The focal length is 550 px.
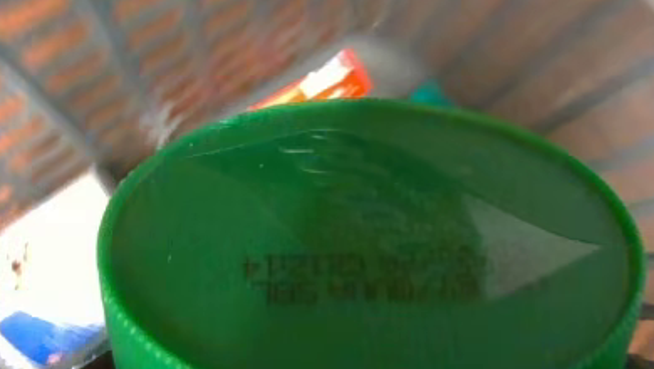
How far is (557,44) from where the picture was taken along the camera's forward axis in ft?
0.921

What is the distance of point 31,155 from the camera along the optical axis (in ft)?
0.853

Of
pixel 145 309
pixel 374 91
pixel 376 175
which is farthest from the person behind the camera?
pixel 374 91

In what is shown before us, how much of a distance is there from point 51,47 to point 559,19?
23.3 centimetres

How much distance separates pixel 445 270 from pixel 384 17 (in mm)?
324

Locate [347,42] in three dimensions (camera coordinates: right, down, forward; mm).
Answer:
(15, -101, 386)

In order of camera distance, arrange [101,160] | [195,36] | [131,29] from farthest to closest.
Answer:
[101,160] > [195,36] > [131,29]

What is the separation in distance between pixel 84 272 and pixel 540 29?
0.265 meters

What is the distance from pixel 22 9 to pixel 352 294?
0.164 metres

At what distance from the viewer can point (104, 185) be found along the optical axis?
0.971 ft

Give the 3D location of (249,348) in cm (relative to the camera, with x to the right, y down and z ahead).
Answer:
(-0.9, 1.8, 6.3)

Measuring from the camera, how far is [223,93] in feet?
1.114

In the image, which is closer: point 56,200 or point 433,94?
point 56,200

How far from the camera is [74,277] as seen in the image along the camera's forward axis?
27.0 centimetres

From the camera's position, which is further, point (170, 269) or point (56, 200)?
point (56, 200)

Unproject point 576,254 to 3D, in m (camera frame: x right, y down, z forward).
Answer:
(0.035, 0.010, 0.075)

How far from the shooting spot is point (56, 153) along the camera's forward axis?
0.273m

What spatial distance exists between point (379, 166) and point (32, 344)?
0.248 m

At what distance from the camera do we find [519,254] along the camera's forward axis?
75 millimetres

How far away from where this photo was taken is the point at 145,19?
0.224 metres

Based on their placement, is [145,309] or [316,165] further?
[316,165]

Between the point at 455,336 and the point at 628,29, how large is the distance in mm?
236

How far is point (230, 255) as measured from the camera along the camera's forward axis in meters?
0.074
